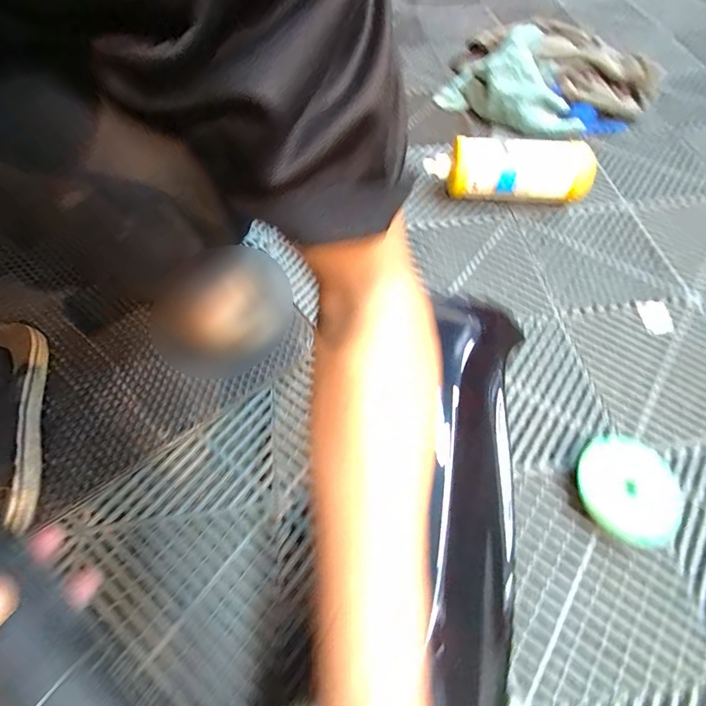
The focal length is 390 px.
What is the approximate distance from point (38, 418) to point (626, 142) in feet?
3.40

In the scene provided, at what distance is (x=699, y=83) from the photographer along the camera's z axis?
93.4 centimetres

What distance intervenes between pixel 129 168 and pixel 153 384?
1.209 ft

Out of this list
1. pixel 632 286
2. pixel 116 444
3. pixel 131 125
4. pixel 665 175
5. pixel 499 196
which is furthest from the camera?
pixel 665 175

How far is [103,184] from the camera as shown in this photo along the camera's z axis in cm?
15.2

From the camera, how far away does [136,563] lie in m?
0.39

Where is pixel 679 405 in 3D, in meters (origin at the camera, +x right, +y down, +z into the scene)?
(0.398, 0.064, 0.473)

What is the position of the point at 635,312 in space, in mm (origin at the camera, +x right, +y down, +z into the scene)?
(392, -57, 538)

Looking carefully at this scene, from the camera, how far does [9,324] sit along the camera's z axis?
1.595 feet

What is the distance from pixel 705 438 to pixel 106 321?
29.68 inches

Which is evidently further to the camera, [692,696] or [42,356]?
[42,356]

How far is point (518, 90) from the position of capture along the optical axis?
2.278 ft

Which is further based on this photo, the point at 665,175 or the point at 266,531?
the point at 665,175

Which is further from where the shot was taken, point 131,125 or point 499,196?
point 499,196

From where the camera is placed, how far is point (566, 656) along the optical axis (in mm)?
350

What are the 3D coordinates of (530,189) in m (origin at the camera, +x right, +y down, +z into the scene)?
(0.290, -0.266, 0.633)

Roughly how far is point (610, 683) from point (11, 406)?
640mm

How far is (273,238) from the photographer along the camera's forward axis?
587 millimetres

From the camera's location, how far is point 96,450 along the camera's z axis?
432 mm

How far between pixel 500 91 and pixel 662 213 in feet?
1.17

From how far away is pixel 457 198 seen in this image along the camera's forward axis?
2.080ft

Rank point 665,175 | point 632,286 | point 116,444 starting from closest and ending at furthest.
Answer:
point 116,444 → point 632,286 → point 665,175

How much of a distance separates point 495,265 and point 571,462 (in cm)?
30.0
